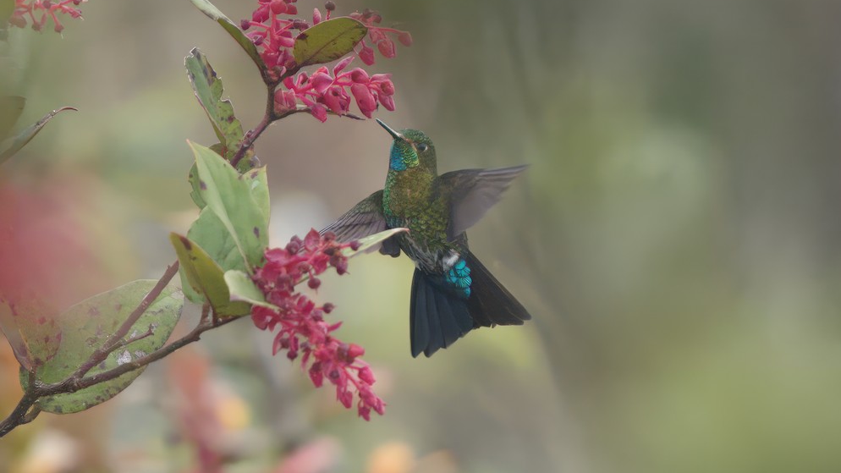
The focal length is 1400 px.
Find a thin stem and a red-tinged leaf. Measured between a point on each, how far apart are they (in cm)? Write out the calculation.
Thin stem: at (128, 322), depth ≈ 49.7 cm
Red-tinged leaf: at (97, 332), depth ≈ 52.3 cm
Difference across the image ≈ 1.9 cm
Depth difference = 52.3 − 49.7 = 2.6 cm
Straight-line distance = √(difference across the image² + depth difference²) = √(1.9² + 2.6²) = 3.2 cm
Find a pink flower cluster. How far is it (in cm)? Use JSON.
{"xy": [311, 321], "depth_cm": 49.8}
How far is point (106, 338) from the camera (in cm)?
52.4
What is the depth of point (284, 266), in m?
0.488
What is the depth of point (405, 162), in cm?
68.6
